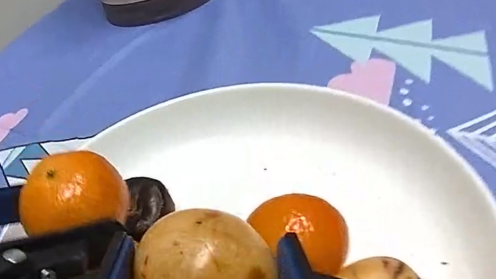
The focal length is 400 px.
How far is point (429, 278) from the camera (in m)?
0.153
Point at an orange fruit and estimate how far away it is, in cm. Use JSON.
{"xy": [323, 232], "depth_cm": 14.6}
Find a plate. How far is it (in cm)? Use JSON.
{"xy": [229, 149], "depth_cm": 24.1}
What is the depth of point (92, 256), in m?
0.138
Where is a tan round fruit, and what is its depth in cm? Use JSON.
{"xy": [204, 267], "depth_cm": 10.5}
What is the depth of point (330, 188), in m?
0.206
